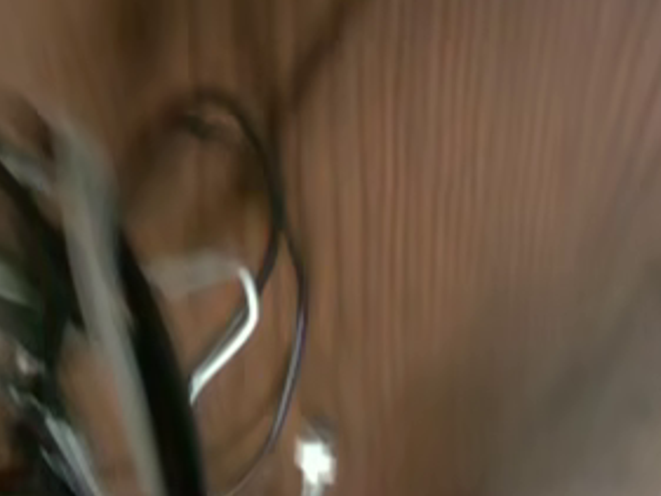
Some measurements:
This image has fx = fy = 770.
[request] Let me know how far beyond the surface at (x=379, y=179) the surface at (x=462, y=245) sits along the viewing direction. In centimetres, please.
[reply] Around 4.9 cm
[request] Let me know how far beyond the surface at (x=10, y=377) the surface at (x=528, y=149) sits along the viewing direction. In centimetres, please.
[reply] Around 7.6 cm
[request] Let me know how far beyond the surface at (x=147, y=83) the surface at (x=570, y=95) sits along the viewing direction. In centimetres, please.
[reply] Around 10.2 cm
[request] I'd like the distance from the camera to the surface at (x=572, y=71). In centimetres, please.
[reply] Around 32.6 cm
